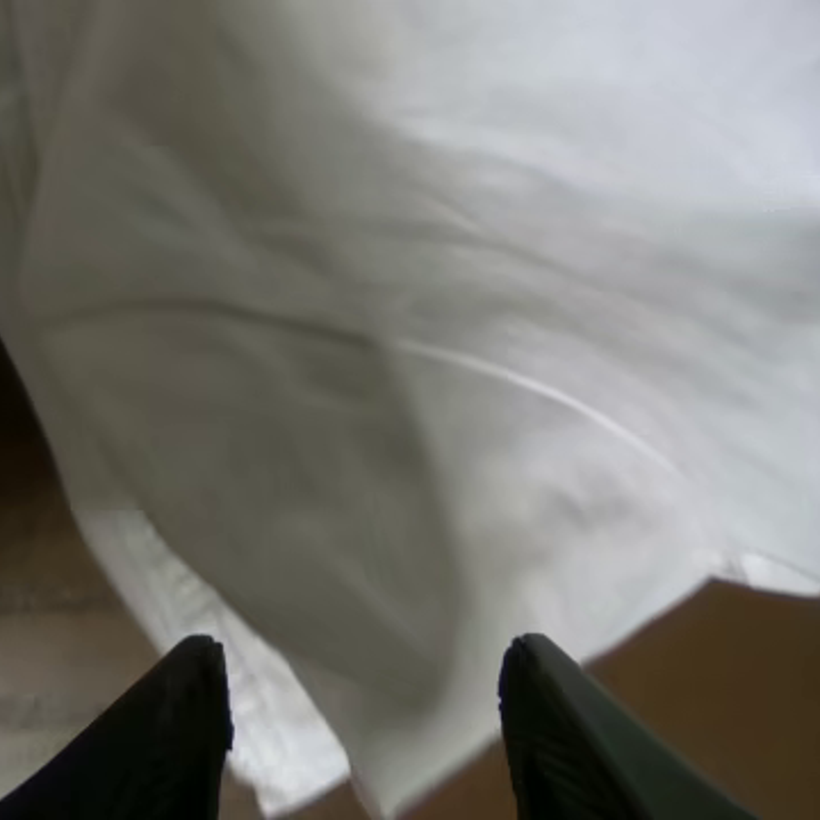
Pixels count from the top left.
Q: Tell me the along-axis distance from the gripper's tips to the white cloth @ (x=515, y=299).
A: Something like 82 mm.
Q: How much lateral travel brings the tool tip in line with the white cloth @ (x=515, y=299)?
A: Approximately 32 mm right.
